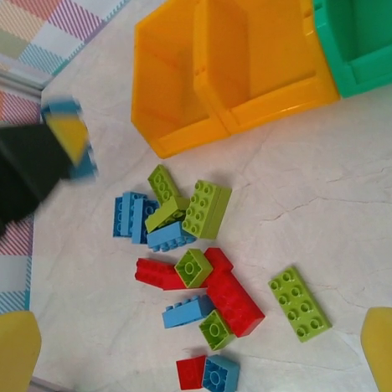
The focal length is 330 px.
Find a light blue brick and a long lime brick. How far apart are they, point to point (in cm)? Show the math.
Light blue brick: pixel (188, 311), depth: about 37.3 cm
Long lime brick: pixel (298, 304), depth: about 30.9 cm
Offset across the image: about 10.9 cm
Depth offset = 37.3 - 30.9 = 6.4 cm
Distance = sqrt(offset across the image^2 + depth offset^2) = sqrt(10.9^2 + 6.4^2) = 12.6 cm
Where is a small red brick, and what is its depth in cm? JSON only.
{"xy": [191, 372], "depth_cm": 37.0}
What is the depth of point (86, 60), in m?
0.71
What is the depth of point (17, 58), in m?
0.81
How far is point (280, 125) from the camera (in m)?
0.36
